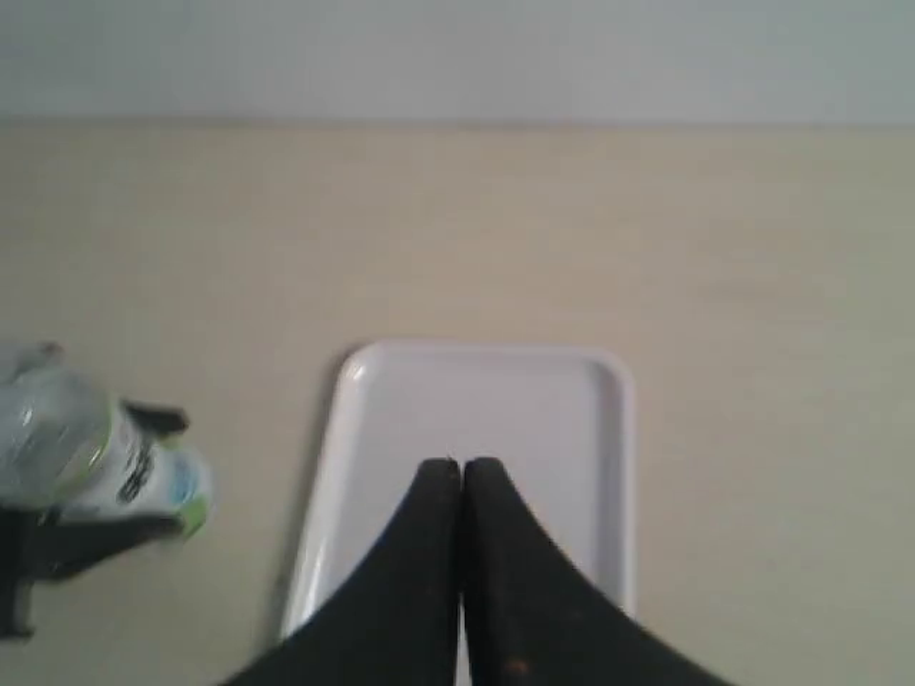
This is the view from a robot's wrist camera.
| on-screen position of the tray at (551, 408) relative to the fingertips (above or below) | above |
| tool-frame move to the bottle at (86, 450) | left: 7 in, down: 4 in and forward: 8 in |
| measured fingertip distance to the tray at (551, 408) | 13 in |
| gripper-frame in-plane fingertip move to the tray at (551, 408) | right: 2 in and down: 5 in |
